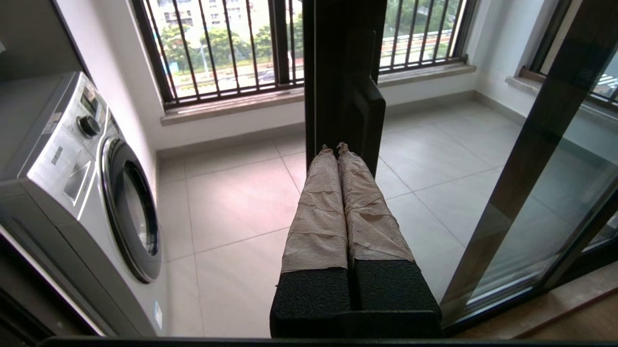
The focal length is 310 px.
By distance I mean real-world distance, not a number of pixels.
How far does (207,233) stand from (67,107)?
1.07 metres

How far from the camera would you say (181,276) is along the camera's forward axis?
5.020 feet

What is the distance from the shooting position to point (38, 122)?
734mm

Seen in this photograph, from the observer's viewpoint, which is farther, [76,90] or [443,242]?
[443,242]

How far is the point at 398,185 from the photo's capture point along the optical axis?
6.683 feet

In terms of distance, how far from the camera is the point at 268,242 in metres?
1.68

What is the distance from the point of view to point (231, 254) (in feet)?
5.31

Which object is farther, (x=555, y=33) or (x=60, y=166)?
(x=555, y=33)

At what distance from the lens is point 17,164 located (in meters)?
0.60

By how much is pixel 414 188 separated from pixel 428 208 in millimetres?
197

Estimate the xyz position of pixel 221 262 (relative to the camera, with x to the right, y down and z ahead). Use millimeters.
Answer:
(-439, 433, 1579)

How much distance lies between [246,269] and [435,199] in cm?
120.5

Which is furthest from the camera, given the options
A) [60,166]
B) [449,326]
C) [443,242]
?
[443,242]

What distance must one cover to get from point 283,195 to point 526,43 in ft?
6.37

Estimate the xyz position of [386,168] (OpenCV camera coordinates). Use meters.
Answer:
(0.533, -0.061, 2.154)

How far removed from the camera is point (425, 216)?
1818 millimetres

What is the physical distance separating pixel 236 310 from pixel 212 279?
0.22 metres

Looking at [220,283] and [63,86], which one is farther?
[220,283]

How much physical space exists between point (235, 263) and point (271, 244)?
20.4cm

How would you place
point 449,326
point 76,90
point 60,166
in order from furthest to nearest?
point 449,326 → point 76,90 → point 60,166

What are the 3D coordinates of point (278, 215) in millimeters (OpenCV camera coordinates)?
(-179, 223, 1842)

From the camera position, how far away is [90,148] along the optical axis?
80.2cm

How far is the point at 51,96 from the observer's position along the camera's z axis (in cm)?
83.9
